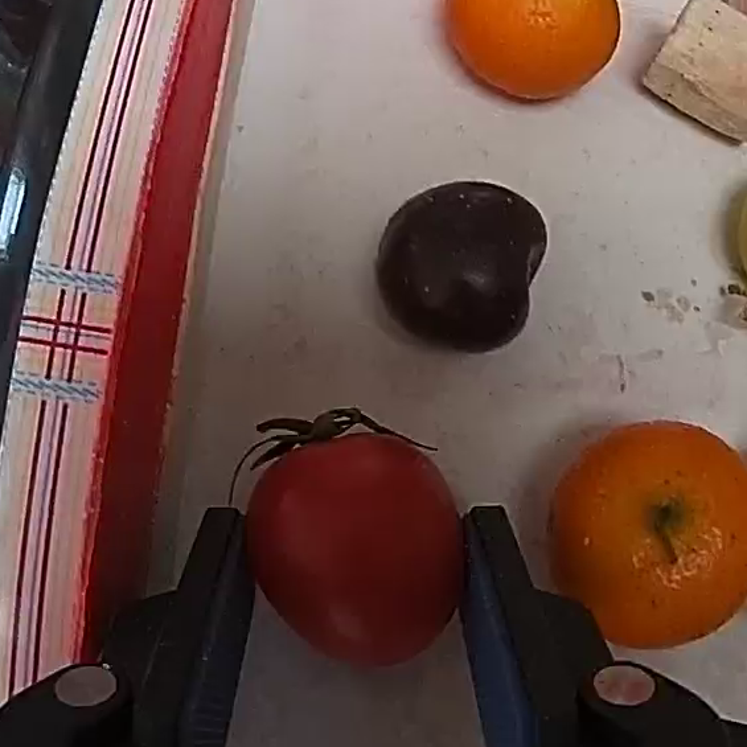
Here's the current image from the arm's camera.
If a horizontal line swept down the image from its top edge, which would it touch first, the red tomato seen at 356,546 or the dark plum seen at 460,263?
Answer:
the dark plum
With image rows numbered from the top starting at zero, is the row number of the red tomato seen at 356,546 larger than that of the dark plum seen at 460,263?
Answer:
yes
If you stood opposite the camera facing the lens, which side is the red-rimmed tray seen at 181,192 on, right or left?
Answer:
right
